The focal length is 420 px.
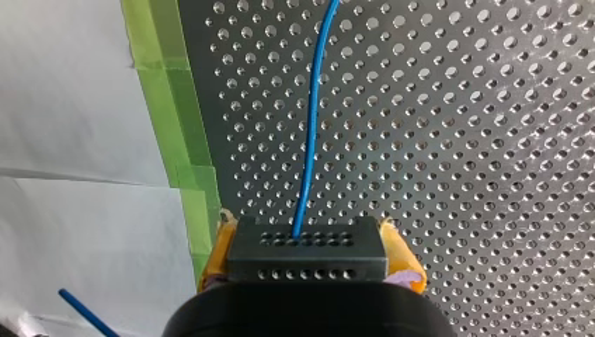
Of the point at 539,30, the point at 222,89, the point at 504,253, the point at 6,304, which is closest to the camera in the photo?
the point at 539,30

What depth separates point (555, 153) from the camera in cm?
34.5

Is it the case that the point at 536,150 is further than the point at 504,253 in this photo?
No

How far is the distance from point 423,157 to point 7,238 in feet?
1.64

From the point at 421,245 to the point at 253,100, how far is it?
0.21 metres

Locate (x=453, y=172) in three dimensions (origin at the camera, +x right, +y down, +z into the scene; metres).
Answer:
(0.134, -0.007, 0.368)

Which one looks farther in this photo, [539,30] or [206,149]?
[206,149]

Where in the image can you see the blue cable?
(313, 120)

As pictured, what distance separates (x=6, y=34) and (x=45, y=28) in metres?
0.04

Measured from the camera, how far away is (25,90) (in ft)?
1.34

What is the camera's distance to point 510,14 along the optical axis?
0.998 feet

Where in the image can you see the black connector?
(306, 243)

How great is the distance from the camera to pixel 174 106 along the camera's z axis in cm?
38.4

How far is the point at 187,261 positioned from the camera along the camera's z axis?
18.66 inches

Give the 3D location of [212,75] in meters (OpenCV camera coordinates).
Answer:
(-0.075, -0.091, 0.364)

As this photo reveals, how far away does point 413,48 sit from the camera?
0.33 metres

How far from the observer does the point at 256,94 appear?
0.36 meters

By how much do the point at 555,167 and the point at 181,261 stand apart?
14.96 inches

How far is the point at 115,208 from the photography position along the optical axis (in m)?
0.46
